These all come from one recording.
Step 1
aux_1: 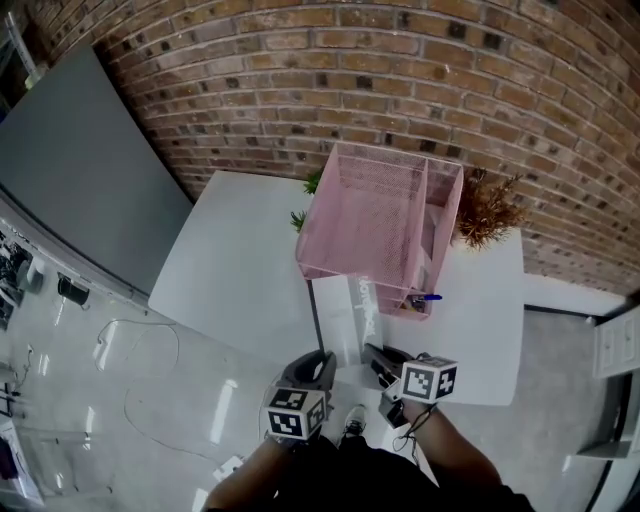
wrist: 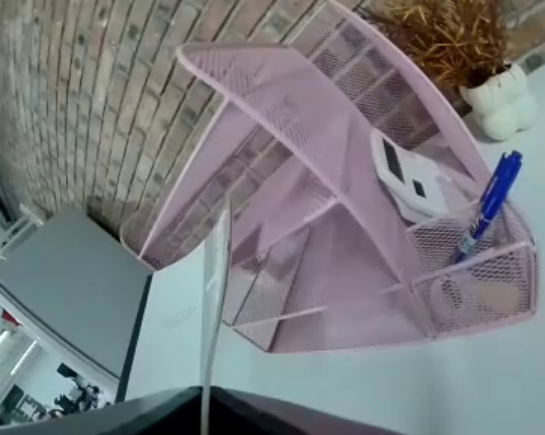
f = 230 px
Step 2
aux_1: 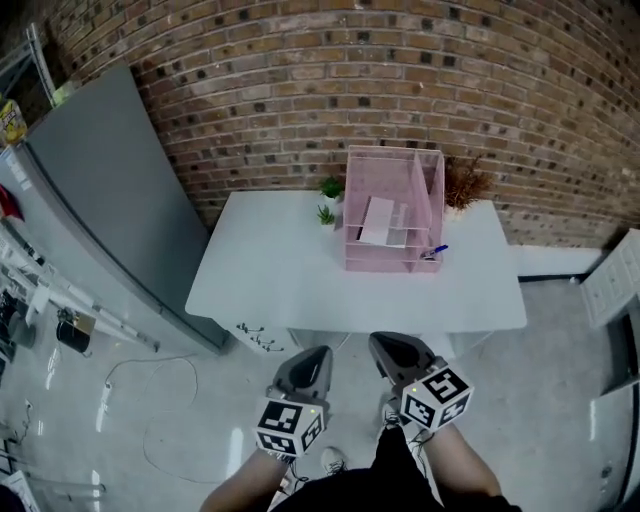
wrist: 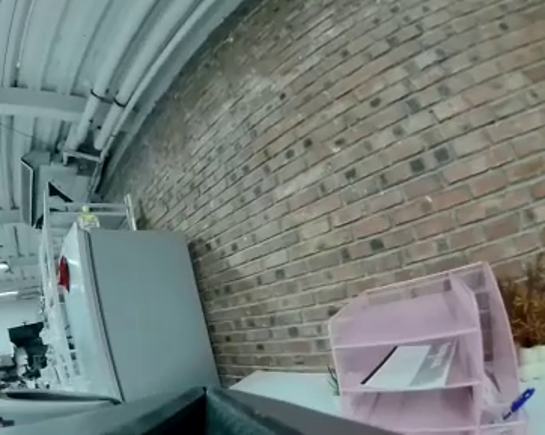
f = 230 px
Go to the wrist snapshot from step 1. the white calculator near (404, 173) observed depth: 21.6 cm
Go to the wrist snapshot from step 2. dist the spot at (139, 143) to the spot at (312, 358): 176.6 cm
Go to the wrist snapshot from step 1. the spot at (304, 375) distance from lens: 24.0 cm
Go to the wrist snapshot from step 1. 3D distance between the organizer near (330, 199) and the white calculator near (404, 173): 11.9 cm
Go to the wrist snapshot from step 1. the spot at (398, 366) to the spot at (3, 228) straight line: 277.8 cm
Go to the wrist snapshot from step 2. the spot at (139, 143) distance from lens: 153.9 cm
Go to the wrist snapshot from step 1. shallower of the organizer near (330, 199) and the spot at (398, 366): the organizer near (330, 199)
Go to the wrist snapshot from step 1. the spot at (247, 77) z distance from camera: 13.7 cm
